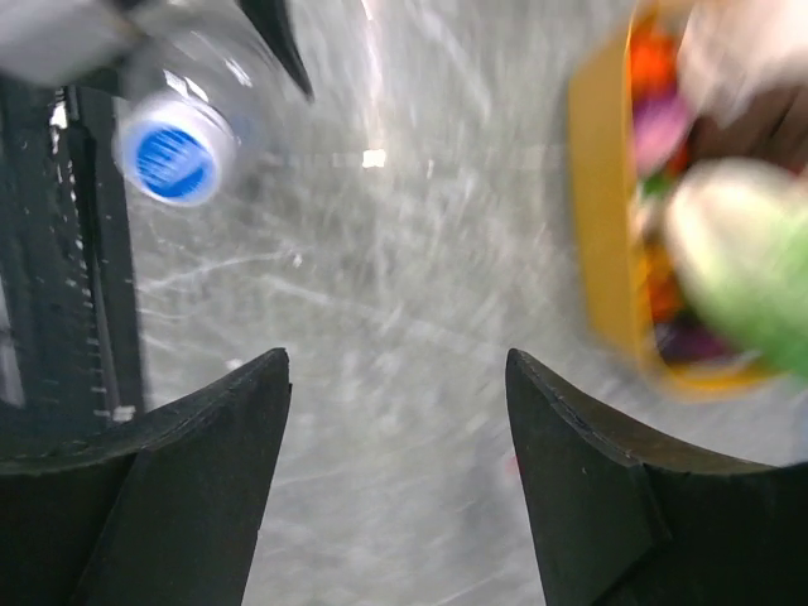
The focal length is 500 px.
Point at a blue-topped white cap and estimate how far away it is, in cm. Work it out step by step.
Position in the image: (178, 148)
Opposite edges: (143, 190), (210, 108)
Apparent span = sqrt((210 - 143)^2 + (190 - 108)^2) = 106 px
Real span ≈ 3.7 cm
Depth = focal length * real span / apparent span = 500 * 3.7 / 106 = 17.5 cm
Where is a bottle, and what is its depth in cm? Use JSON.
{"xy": [197, 87], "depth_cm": 17.8}
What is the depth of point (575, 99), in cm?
43.0
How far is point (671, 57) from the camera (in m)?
0.392
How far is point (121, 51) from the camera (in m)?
0.167
